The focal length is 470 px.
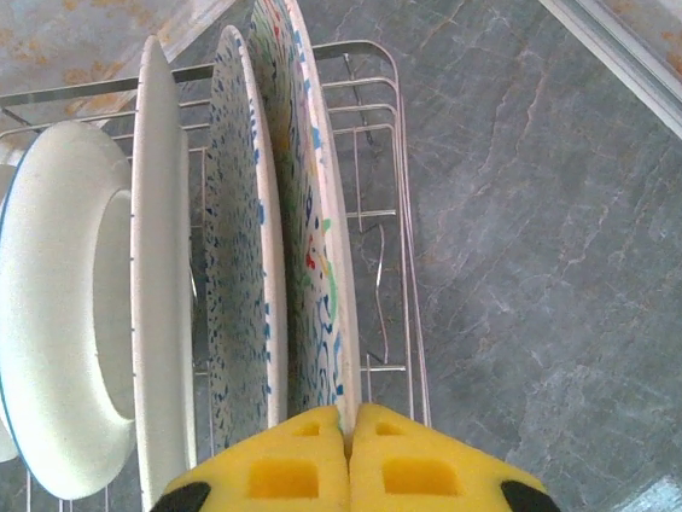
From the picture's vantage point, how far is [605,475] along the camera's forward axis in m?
0.32

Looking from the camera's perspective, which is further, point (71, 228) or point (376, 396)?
point (376, 396)

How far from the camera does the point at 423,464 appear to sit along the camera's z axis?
0.07 metres

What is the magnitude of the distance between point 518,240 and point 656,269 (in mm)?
93

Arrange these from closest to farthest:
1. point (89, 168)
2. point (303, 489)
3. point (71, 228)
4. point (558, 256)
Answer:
point (303, 489)
point (71, 228)
point (89, 168)
point (558, 256)

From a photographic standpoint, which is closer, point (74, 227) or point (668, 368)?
point (74, 227)

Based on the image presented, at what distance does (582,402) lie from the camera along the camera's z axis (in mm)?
321

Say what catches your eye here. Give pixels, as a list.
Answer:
- large blue-speckled plate (237,268)

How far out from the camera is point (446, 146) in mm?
352

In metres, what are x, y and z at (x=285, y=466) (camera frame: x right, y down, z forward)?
(-0.008, 0.032, 0.071)

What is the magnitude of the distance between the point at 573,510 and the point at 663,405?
0.09m

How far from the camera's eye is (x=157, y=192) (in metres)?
0.15

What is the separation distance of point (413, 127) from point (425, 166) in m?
0.03

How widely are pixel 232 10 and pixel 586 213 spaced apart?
32.7 cm

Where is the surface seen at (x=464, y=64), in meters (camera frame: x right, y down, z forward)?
(0.094, -0.145, 0.353)

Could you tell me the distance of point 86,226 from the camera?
22.0 cm

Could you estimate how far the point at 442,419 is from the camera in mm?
340

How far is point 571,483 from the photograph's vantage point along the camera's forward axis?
31.9cm
